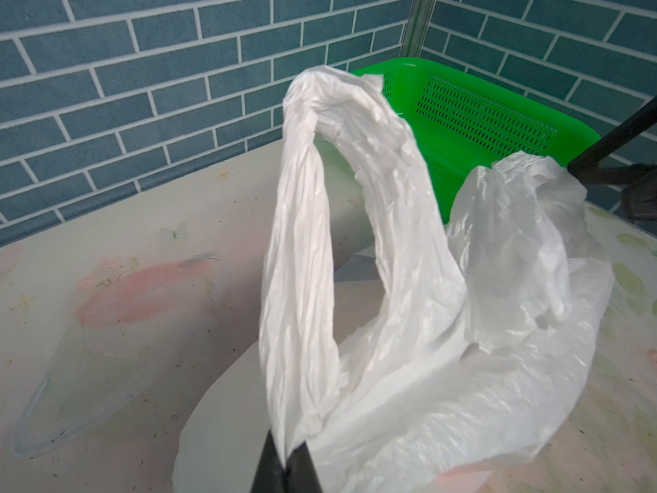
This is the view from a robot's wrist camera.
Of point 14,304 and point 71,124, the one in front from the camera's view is point 14,304.
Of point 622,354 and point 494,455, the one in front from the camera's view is point 494,455.
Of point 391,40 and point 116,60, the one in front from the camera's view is point 116,60.
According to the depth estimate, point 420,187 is 11 centimetres from the camera.
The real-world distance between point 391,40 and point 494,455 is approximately 79 centimetres.
